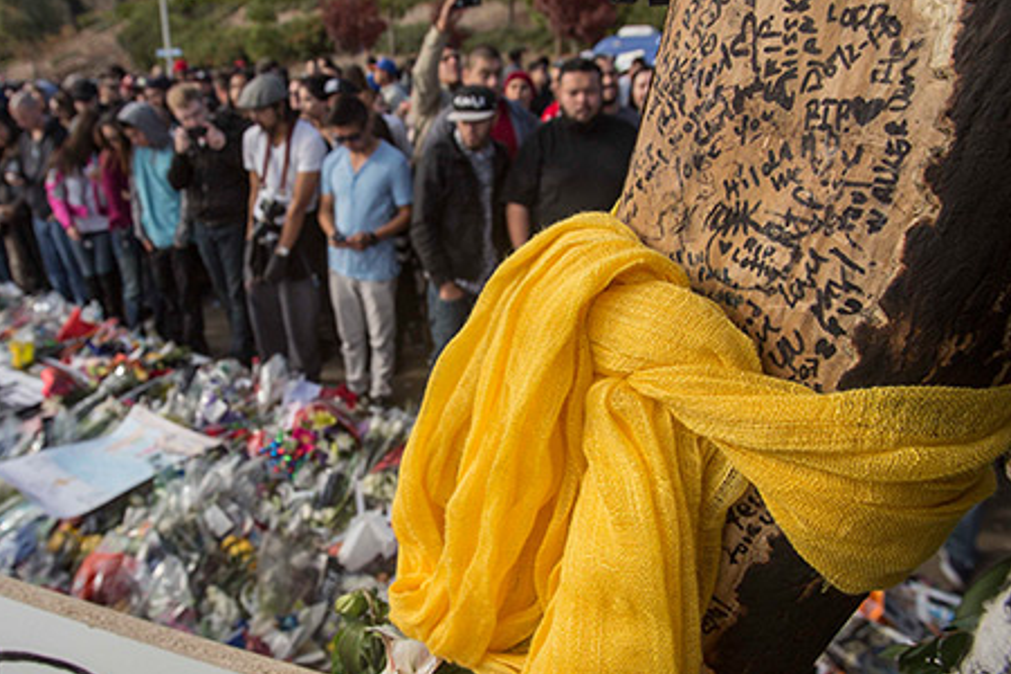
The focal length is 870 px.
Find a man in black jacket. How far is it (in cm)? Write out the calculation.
Position in the image: (459, 212)
Edge pixels: (436, 358), (472, 86)
Size in pixels = √((472 - 436)² + (358 - 86)²) = 274 px
Real size ≈ 135.3 cm
Distance = focal length · real size / size in pixels = 870 · 135.3 / 274 = 429.6 cm
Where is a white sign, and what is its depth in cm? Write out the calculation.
Position in the image: (102, 463)
Edge pixels: (16, 488), (219, 441)
Size in pixels = √((219 - 16)² + (488 - 441)²) = 208 px
Real size ≈ 86.2 cm
Distance = focal length · real size / size in pixels = 870 · 86.2 / 208 = 360.5 cm
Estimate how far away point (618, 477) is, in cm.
145.4
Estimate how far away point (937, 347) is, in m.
1.345
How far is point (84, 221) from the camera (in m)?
5.747
